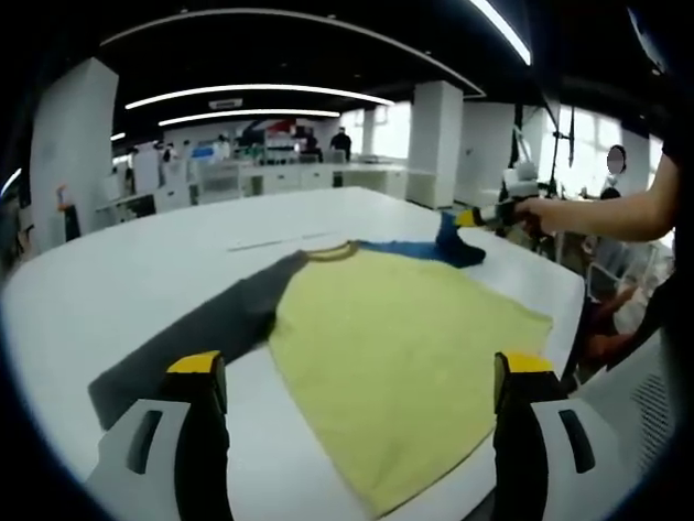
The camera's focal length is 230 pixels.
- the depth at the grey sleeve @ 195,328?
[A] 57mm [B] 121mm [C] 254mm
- [C]
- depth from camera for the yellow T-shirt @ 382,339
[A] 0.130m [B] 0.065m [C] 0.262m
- [C]
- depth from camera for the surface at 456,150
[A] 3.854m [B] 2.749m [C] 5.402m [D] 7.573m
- [A]
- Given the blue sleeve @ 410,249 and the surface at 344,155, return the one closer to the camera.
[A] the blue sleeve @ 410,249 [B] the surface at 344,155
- [A]
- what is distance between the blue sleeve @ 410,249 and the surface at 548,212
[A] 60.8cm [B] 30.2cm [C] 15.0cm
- [B]
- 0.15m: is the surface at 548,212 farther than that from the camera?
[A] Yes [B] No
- [A]
